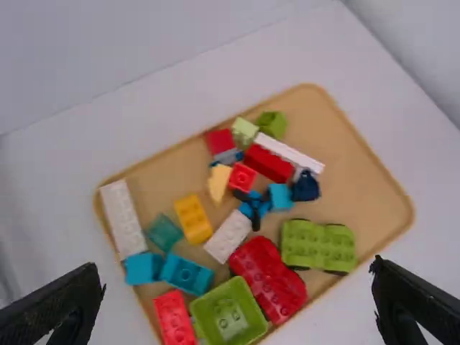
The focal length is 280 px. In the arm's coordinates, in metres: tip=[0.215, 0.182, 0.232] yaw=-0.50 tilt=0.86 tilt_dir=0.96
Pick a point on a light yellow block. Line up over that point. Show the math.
Light yellow block: pixel (221, 172)
Going straight down, the gripper lands at: (212, 287)
Gap right in the picture ≈ 0.007 m
Gap up in the picture ≈ 0.139 m
Picture right, in the arm's axes = (cos(yaw), sin(yaw)) = (cos(-0.50), sin(-0.50)) = (0.878, -0.479)
Picture up, in the arm's axes = (-sin(yaw), cos(yaw)) = (0.479, 0.878)
Move = gap right * picture right + gap up * picture up = 0.007 * (0.878, -0.479) + 0.139 * (0.479, 0.878) = (0.073, 0.119) m
Target = tip + move = (0.215, 0.182) + (0.073, 0.119) = (0.288, 0.301) m
Distance to move = sqrt(0.073^2 + 0.119^2) = 0.140 m
Lined up before the move (within 0.02 m)? 0.140 >= 0.02, so no
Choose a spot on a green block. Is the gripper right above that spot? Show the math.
Green block: pixel (227, 314)
Going straight down, the gripper lands at: (212, 287)
Gap right in the picture ≈ 0.019 m
Gap up in the picture ≈ -0.028 m
Picture right, in the arm's axes = (cos(yaw), sin(yaw)) = (cos(-0.50), sin(-0.50)) = (0.878, -0.479)
Picture up, in the arm's axes = (-sin(yaw), cos(yaw)) = (0.479, 0.878)
Move = gap right * picture right + gap up * picture up = 0.019 * (0.878, -0.479) + (-0.028) * (0.479, 0.878) = (0.003, -0.034) m
Target = tip + move = (0.215, 0.182) + (0.003, -0.034) = (0.218, 0.148) m
Distance to move = sqrt(0.003^2 + (-0.034)^2) = 0.034 m
Lined up (within 0.02 m)? 0.034 >= 0.02, so no
